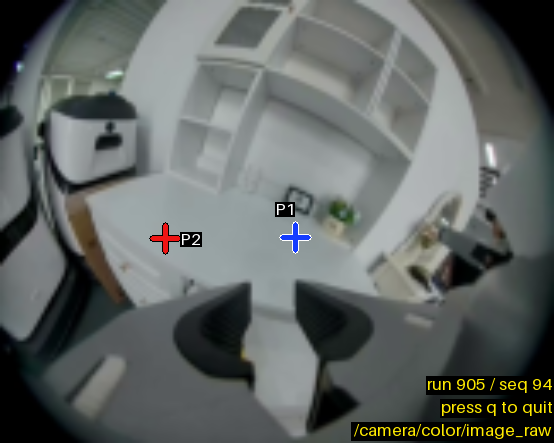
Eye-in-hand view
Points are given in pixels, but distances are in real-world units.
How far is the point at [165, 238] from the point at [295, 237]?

39.1 cm.

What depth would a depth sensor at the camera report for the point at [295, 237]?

46.8 cm.

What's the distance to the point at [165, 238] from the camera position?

23.3 cm.

